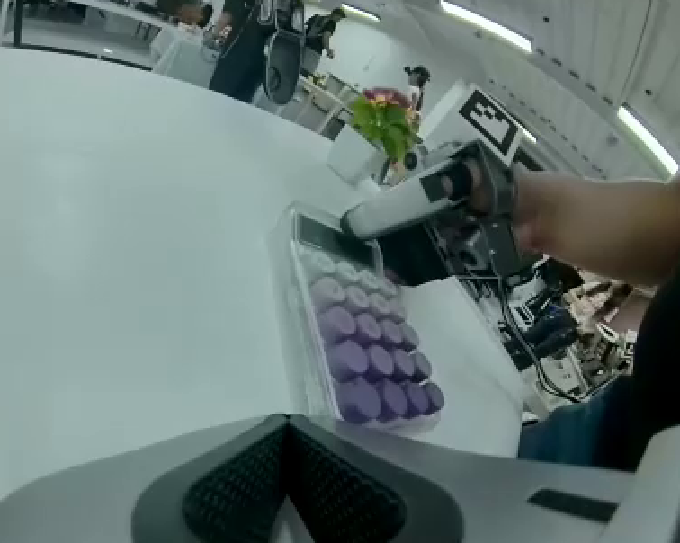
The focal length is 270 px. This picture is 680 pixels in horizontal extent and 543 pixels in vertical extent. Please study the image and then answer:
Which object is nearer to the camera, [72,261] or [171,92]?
[72,261]

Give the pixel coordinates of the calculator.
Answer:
(371, 347)

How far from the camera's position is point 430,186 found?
20.2 centimetres

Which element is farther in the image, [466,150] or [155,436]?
[466,150]

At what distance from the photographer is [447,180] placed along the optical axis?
20.5 centimetres

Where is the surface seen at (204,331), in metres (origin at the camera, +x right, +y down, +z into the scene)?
(-0.065, 0.029, 0.118)

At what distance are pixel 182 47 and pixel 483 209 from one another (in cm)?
222.3

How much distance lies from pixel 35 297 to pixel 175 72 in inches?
89.29

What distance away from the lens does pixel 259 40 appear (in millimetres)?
1299

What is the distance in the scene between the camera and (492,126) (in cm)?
20.9

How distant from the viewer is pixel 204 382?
102 millimetres

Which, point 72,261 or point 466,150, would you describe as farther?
point 466,150

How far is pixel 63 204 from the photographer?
0.10 m

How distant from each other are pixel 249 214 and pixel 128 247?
103 mm

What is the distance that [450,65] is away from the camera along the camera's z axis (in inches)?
159.31

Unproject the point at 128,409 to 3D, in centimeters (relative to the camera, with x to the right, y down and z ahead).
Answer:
(-7.5, 5.1, 7.3)

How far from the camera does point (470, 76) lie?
4.03 meters

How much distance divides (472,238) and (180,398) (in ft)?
0.77
